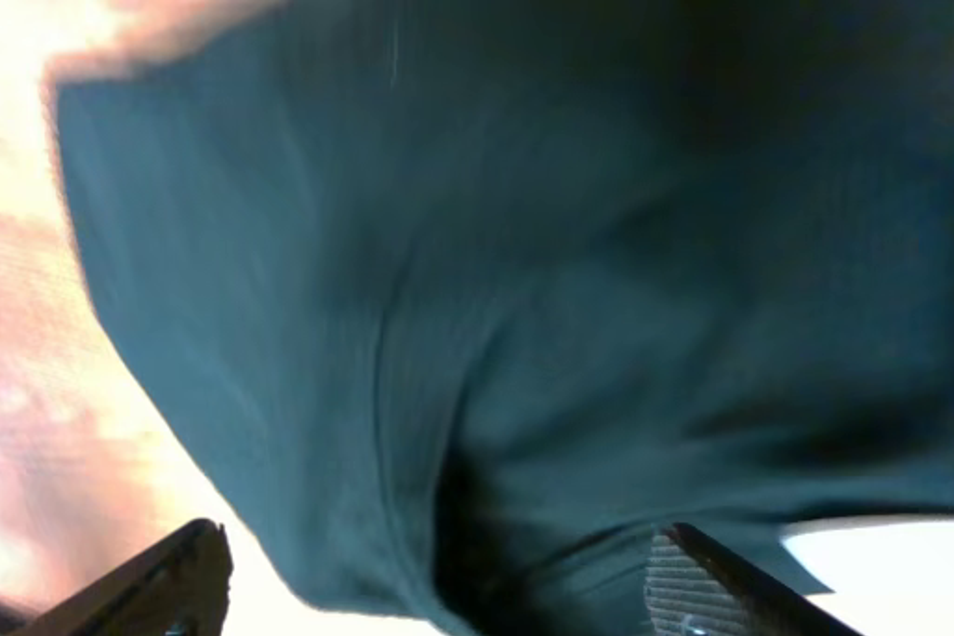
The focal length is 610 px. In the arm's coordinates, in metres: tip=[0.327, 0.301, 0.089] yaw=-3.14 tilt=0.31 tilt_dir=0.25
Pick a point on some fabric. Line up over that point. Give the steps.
Fabric: at (560, 268)
Spot straight below the gripper: (533, 312)
Gap right in the picture: about 0.006 m
Gap up in the picture: about 0.014 m
Picture right, in the arm's axes = (cos(yaw), sin(yaw)) = (cos(-3.14), sin(-3.14)) = (-1.000, -0.002)
Picture up, in the arm's axes = (-sin(yaw), cos(yaw)) = (0.002, -1.000)
Move = gap right * picture right + gap up * picture up = 0.006 * (-1.000, -0.002) + 0.014 * (0.002, -1.000) = (-0.006, -0.014) m
New position = tip + move = (0.327, 0.301) + (-0.006, -0.014) = (0.321, 0.287) m
Distance to move = sqrt((-0.006)^2 + (-0.014)^2) = 0.015 m
Lined up before the move (within 0.02 m)? 0.015 < 0.02, so yes
